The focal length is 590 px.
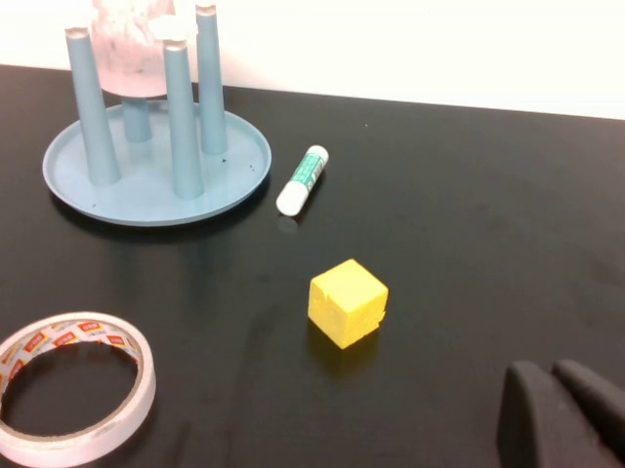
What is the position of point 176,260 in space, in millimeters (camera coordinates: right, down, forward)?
(-93, 14, 430)

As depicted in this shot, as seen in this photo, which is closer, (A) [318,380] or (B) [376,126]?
(A) [318,380]

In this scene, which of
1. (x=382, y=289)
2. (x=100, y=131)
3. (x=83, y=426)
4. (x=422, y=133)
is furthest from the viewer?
(x=422, y=133)

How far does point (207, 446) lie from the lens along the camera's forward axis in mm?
321

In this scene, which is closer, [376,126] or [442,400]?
[442,400]

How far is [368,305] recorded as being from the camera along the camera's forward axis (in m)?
0.37

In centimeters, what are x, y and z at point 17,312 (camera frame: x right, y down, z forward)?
(-18.4, 4.6, 38.2)

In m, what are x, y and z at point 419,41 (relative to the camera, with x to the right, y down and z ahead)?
(0.122, -0.213, 0.631)

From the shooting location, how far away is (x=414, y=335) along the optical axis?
39.2 centimetres

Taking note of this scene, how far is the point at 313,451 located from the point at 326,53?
452mm

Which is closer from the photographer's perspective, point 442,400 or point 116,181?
point 442,400

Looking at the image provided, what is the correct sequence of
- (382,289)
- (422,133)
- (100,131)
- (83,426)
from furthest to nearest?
(422,133) → (100,131) → (382,289) → (83,426)

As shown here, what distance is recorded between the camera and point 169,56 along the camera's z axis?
1.377 ft

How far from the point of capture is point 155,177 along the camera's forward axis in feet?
1.66

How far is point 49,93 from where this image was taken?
60.7cm

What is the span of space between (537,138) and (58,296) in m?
0.48

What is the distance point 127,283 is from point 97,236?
5.8 cm

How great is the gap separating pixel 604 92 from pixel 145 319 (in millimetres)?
553

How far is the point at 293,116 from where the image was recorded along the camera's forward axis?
0.61 metres

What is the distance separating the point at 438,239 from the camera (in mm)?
472

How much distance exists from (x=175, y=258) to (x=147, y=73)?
152 millimetres

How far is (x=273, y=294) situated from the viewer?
411mm

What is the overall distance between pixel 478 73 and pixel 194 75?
304mm
